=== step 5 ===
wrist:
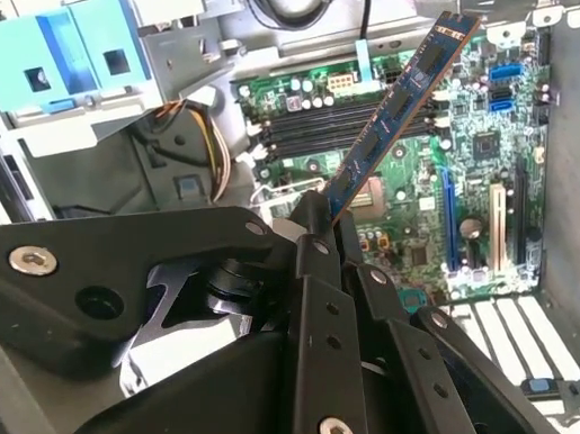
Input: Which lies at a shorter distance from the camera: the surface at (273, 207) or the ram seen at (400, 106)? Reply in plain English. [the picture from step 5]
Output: The ram seen at (400, 106).
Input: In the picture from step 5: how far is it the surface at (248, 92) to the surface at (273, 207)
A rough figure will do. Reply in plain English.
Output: That's roughly 10 centimetres.
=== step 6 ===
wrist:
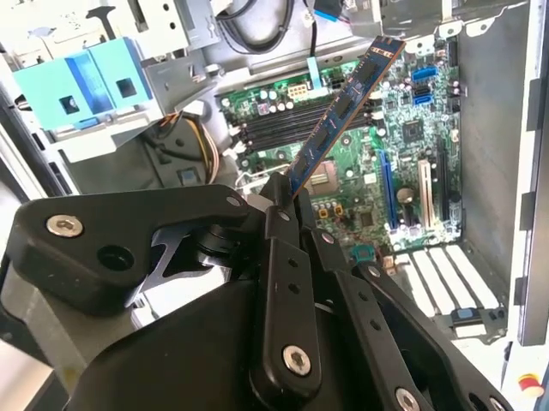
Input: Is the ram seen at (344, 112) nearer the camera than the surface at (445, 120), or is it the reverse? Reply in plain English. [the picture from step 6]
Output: The ram seen at (344, 112), by the look of it.
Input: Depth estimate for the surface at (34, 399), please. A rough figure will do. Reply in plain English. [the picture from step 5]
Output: It's 6 centimetres away.
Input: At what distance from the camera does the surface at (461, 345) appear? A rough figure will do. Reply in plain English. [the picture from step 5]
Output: Depth: 10 centimetres.
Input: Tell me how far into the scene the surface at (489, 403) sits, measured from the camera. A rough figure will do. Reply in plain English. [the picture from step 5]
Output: 9 centimetres from the camera.
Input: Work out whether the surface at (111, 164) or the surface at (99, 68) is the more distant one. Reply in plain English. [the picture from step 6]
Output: I think the surface at (111, 164).
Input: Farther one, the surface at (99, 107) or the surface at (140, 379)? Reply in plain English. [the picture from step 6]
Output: My answer is the surface at (99, 107).
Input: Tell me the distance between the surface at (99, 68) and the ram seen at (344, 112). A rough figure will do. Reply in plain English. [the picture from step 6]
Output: Roughly 17 centimetres in a straight line.
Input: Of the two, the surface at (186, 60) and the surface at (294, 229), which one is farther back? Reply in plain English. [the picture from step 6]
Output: The farther one is the surface at (186, 60).
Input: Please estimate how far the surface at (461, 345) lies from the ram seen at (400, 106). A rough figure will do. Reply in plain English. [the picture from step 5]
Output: Somewhere around 7 centimetres.
